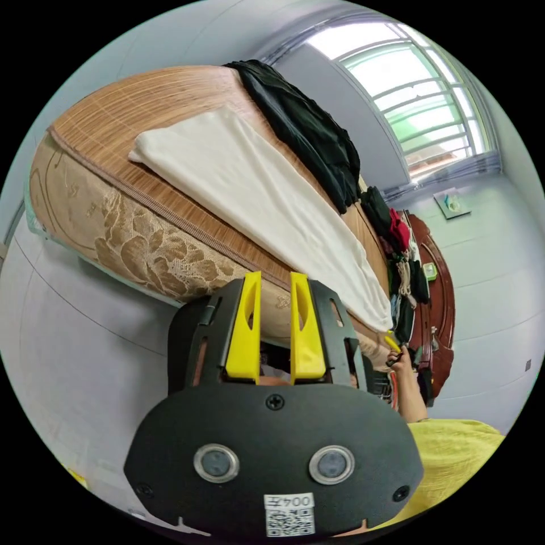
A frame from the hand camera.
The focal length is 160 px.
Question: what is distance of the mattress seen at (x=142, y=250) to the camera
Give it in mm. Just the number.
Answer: 218

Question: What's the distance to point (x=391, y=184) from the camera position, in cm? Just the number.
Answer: 201.4

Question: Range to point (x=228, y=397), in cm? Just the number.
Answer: 4.7

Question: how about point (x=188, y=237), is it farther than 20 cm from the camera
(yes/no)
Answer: yes

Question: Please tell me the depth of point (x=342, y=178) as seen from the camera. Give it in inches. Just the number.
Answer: 27.5

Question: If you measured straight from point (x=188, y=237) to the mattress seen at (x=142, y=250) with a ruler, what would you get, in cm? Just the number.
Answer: 9.0

